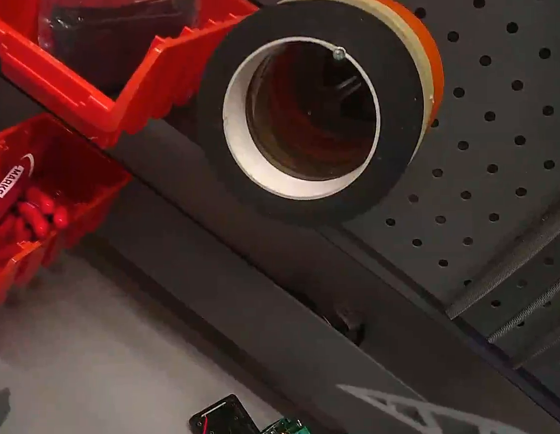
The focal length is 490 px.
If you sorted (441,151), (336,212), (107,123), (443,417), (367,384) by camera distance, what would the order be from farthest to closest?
(367,384)
(441,151)
(336,212)
(107,123)
(443,417)

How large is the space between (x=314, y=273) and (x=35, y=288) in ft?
0.916

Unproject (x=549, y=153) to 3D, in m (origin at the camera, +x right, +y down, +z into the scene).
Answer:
(0.178, -0.042, 0.332)

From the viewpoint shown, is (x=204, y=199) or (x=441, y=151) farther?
(x=204, y=199)

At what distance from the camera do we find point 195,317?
0.539 metres

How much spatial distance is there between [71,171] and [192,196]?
0.364 ft

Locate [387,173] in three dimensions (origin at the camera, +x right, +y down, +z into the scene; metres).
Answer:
(0.051, -0.021, 0.238)

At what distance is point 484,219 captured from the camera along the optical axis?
362 millimetres

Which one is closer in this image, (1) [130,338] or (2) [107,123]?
(2) [107,123]

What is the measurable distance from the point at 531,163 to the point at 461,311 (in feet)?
0.374

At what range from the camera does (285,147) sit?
0.301m

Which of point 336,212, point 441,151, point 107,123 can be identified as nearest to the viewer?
point 107,123

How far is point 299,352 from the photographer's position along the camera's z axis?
1.418 feet

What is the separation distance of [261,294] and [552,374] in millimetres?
243

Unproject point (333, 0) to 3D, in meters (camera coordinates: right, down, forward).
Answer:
(0.027, -0.105, 0.242)

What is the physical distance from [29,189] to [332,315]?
0.905ft

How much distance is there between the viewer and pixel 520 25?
307 millimetres

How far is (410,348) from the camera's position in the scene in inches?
16.59

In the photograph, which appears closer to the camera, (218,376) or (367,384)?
(367,384)

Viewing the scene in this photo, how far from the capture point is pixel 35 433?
1.147ft

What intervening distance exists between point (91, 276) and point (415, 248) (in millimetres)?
332

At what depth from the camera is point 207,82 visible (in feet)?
0.823

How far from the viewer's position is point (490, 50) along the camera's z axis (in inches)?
12.56
